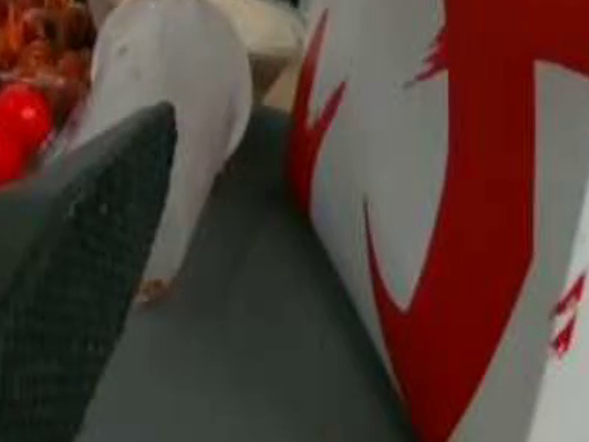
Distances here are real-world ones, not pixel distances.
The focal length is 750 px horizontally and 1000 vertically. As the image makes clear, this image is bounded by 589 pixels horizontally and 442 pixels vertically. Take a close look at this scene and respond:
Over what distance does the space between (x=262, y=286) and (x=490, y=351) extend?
154 mm

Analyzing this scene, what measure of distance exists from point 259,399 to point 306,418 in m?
0.019

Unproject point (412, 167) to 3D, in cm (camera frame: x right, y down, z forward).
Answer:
(4.7, -1.6, 28.8)

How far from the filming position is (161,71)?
1.191ft

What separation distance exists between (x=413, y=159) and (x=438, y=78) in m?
0.028

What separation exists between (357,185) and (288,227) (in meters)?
0.100

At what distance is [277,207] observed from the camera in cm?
44.5

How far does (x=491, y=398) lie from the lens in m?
0.237

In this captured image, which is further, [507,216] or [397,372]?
[397,372]

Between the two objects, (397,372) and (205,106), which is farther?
(205,106)

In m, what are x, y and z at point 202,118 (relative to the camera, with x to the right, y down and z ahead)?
(-0.042, -0.037, 0.365)

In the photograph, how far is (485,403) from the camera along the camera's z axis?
240 millimetres

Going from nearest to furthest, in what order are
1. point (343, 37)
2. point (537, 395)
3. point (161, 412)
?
point (537, 395), point (161, 412), point (343, 37)

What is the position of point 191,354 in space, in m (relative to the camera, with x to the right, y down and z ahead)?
(-0.039, 0.039, 0.315)

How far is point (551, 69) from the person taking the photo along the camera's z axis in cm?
21.4

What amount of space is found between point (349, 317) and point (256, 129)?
0.681ft

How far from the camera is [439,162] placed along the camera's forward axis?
0.881 ft

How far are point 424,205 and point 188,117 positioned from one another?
128 mm

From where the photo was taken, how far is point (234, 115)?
420 mm

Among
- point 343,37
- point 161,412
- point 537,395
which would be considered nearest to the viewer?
point 537,395

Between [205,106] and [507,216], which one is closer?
[507,216]

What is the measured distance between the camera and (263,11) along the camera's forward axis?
572mm

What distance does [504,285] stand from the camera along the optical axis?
0.764 feet
